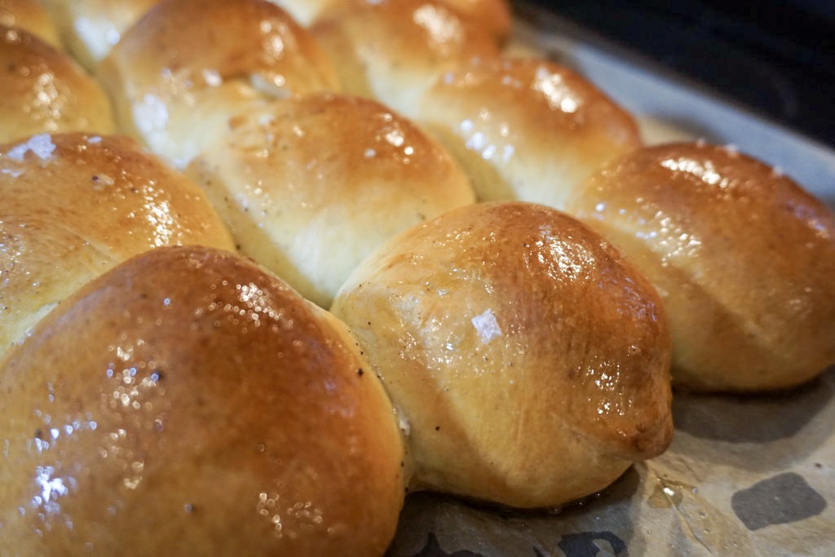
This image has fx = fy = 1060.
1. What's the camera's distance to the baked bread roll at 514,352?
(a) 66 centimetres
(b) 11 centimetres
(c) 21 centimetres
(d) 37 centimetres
c
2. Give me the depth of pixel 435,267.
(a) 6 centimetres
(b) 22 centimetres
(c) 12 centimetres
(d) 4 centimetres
b
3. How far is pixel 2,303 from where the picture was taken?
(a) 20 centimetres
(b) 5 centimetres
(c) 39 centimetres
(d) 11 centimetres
a
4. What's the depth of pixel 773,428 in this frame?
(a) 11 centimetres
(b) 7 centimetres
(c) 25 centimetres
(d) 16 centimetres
c
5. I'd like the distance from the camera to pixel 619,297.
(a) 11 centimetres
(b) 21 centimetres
b
